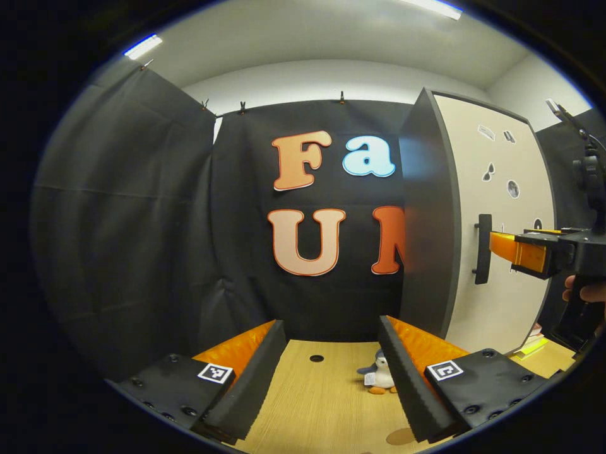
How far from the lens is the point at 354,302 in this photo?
0.812m

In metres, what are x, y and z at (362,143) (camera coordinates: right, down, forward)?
(0.269, -0.454, 0.853)

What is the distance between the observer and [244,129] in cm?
95.3

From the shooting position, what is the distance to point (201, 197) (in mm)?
843

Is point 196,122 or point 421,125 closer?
point 421,125

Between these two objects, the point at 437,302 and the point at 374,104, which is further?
the point at 374,104

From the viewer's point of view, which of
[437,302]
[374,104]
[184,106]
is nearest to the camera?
[437,302]

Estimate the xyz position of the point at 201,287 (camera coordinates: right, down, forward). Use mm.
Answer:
(-447, 288, 757)

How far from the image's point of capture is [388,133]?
83.8 centimetres

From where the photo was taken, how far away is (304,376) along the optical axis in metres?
0.538

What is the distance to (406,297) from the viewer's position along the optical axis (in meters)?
0.618

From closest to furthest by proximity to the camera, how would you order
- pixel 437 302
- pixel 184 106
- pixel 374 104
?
pixel 437 302 → pixel 184 106 → pixel 374 104

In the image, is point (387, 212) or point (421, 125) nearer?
point (421, 125)

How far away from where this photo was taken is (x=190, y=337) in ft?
2.042

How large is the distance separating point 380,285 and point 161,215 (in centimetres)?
94.4

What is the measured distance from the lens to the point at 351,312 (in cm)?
81.3

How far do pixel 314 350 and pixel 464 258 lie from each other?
0.747 m

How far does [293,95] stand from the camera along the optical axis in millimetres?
948

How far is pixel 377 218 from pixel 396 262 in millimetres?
227

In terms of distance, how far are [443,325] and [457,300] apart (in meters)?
0.076

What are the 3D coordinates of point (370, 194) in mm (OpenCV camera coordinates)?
(287, -161, 825)

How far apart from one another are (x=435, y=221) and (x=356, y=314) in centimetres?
62.9

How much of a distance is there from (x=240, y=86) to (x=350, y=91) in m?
0.729
